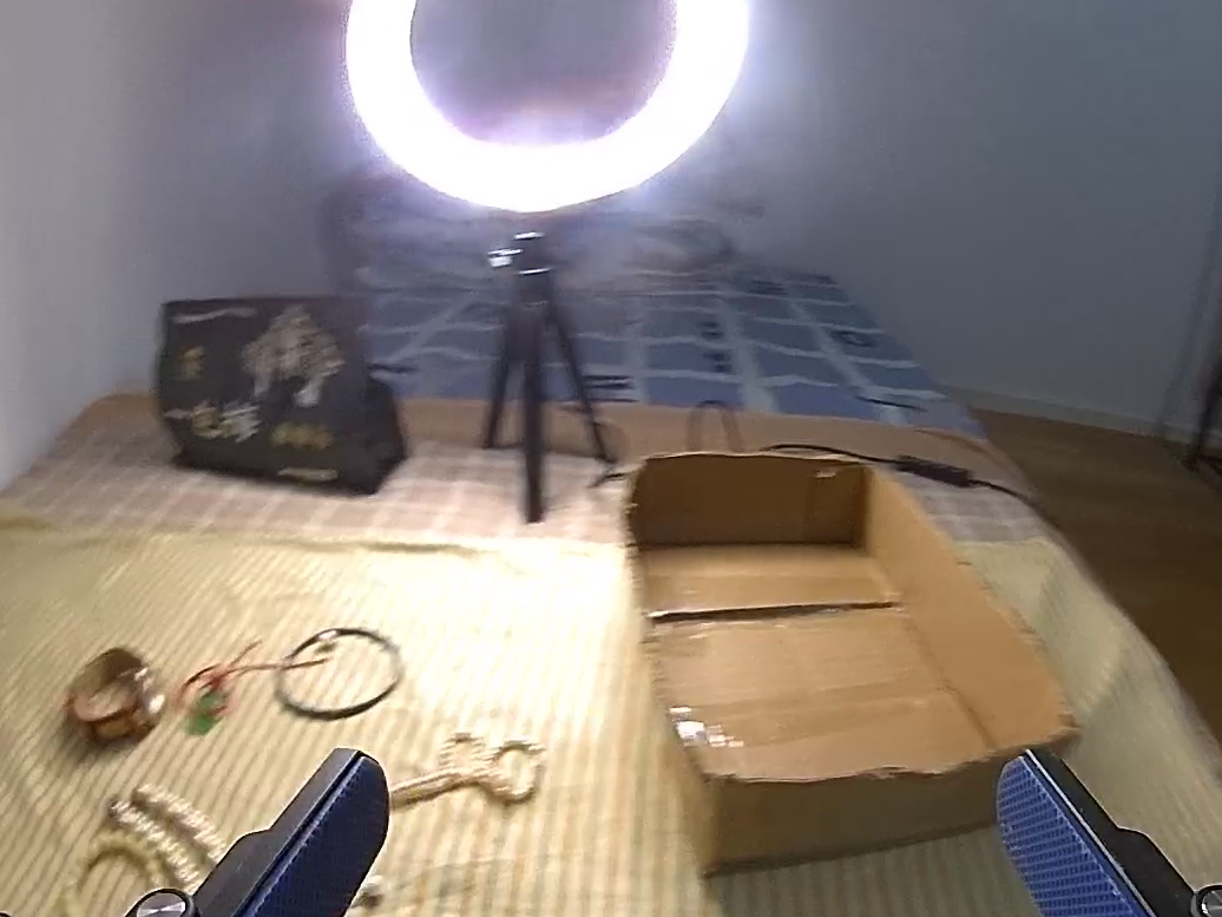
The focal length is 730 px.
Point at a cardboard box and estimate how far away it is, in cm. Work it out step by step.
Location: (848, 687)
Edges: (655, 674), (999, 605)
Apparent span = sqrt((999 - 655)**2 + (674 - 605)**2) = 351 px
Physical span ~ 18.1 cm
Distance = focal length * physical span / apparent span = 730 * 18.1 / 351 = 37.6 cm
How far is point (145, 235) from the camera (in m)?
0.634
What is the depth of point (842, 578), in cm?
45.7
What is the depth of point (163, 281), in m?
0.691
